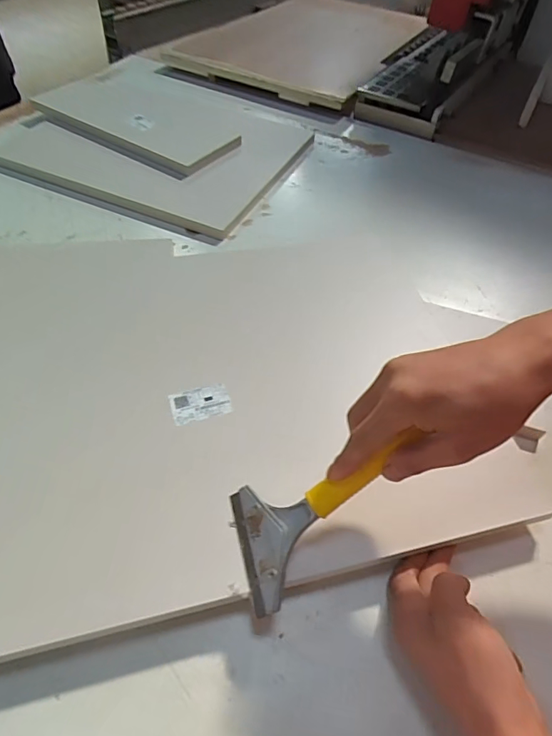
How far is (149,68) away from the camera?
1.097 meters

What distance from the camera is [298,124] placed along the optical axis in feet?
3.161

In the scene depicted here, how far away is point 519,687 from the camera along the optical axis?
0.977ft

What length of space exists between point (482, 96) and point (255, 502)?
1124 mm

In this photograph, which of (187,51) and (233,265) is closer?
(233,265)

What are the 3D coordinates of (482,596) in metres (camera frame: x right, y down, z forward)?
(0.179, 0.198, 0.403)

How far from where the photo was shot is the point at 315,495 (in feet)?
1.175

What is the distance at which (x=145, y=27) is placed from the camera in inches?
51.16

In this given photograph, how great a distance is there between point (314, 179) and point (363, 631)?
0.701 meters

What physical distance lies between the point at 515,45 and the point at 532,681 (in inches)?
54.71

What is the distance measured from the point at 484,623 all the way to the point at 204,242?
0.583 meters

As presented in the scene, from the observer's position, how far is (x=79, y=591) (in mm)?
541

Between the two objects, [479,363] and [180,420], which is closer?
[479,363]

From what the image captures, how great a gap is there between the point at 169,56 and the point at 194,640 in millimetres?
1243

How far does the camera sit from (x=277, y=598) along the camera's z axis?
0.348 m

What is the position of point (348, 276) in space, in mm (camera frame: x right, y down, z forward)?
(109, -136, 693)

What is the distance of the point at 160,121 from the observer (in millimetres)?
880

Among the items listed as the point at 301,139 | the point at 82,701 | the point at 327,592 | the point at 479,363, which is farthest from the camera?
the point at 301,139

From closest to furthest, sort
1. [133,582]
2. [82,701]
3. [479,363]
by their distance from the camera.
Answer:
[479,363], [82,701], [133,582]

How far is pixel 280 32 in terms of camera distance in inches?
44.47

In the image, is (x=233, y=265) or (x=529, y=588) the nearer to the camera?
(x=529, y=588)

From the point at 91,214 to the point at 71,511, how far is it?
0.447 m

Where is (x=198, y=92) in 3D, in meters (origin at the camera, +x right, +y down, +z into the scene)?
(-0.176, -0.620, 1.046)
